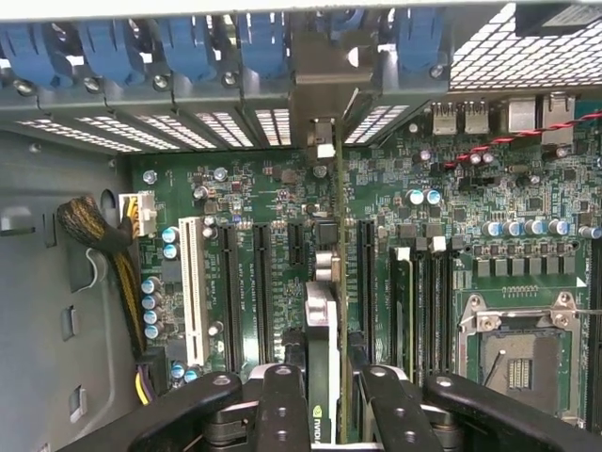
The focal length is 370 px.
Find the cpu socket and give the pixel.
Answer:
[517,363]

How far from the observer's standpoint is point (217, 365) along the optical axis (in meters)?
0.227

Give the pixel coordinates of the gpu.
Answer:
(323,363)

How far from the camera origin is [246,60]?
0.099 m

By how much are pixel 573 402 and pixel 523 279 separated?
0.086 m

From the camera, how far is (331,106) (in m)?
0.121

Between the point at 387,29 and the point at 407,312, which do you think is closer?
the point at 387,29

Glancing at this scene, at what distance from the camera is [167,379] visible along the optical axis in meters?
0.222

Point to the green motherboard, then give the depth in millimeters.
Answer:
(527, 188), 221 millimeters

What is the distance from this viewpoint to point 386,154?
219 mm

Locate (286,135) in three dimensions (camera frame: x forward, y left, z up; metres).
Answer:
(0.173, 0.006, 0.044)

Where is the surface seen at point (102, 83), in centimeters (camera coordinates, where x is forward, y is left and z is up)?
(10.8, 5.8, 4.3)

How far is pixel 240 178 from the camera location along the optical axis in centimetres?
21.9

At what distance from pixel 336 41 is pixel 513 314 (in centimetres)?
19.8

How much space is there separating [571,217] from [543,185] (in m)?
0.027

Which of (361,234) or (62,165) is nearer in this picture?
(62,165)

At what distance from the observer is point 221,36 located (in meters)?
0.104

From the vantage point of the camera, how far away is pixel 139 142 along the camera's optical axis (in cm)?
17.6

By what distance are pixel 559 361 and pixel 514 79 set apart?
174mm

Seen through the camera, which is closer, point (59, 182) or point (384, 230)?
point (59, 182)
